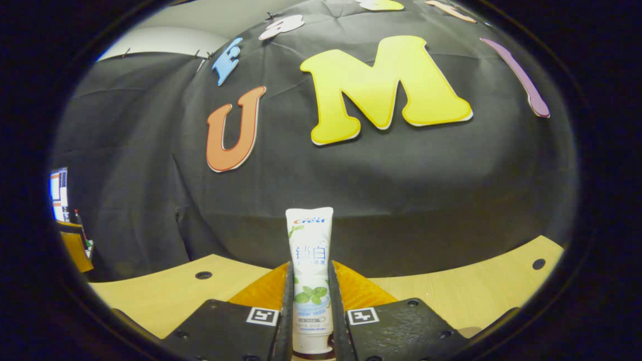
Input: Along the viewing direction, how far away is the spot at (345, 79)?
Output: Looks like 38.3 cm.
Input: Find the distance between the spot at (243, 103) and the camera.
Output: Somewhere near 53.2 cm.
Input: If I'm looking through this camera, how far away is the spot at (387, 133)?
Output: Close to 35.1 cm.
Input: What's the distance from my viewpoint to the spot at (230, 85)?
Output: Its depth is about 58.6 cm.
Input: How far off is the spot at (282, 243) from whoever took this picture?
Output: Approximately 46.9 cm.
Input: Depth to the spot at (372, 202), please.
Output: It's roughly 36.3 cm from the lens.
Input: Guess how far the spot at (282, 115) is from the lens.
Output: Roughly 48.3 cm.
